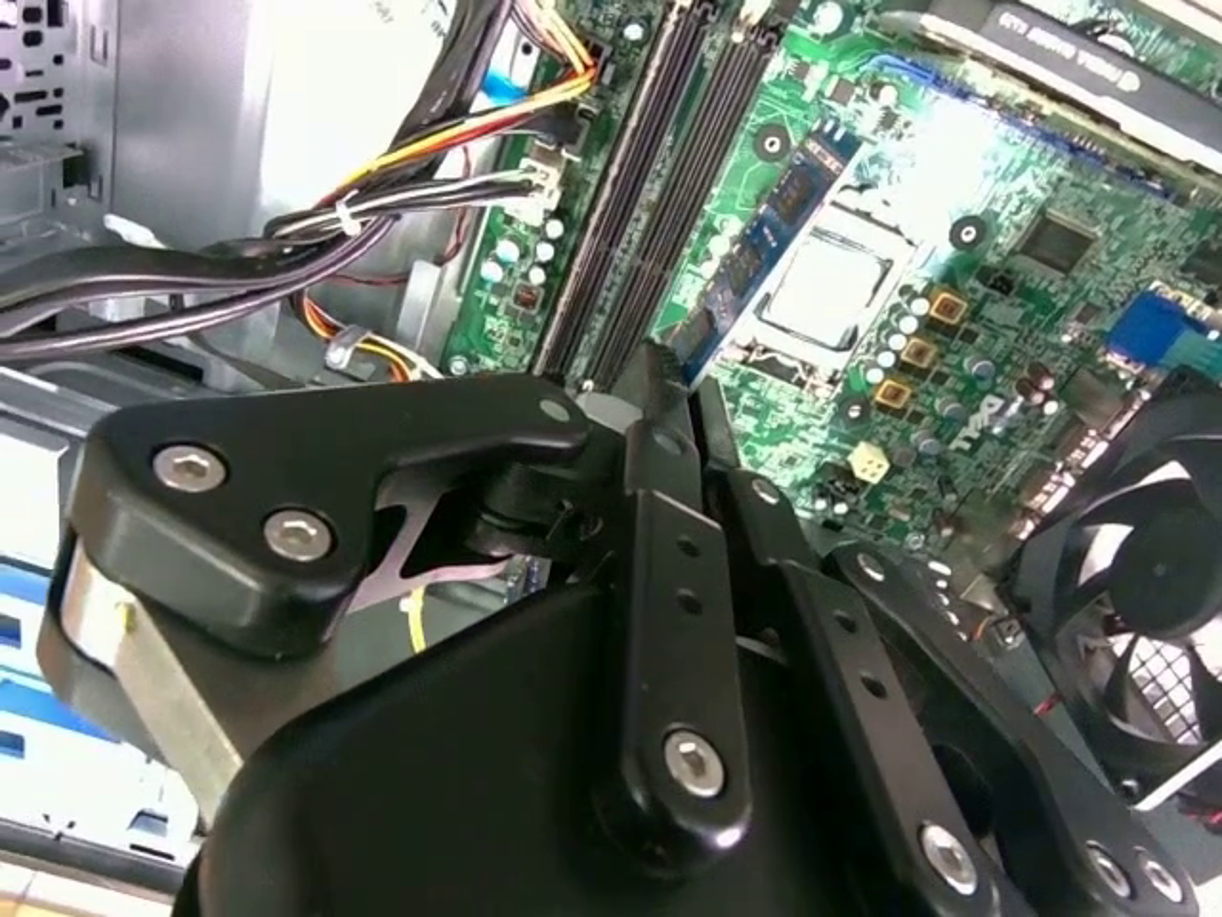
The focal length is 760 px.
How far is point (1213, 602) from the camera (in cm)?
19.2
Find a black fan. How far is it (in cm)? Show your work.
Position in the image: (1114, 583)
Endpoints: (1113, 444), (1113, 778)
Size in pixels = 778 - 444 = 334 px
Actual size: about 10.2 cm
Depth = focal length * actual size / size in pixels = 760 * 10.2 / 334 = 23.2 cm
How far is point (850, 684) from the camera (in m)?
0.082
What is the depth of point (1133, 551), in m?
0.218
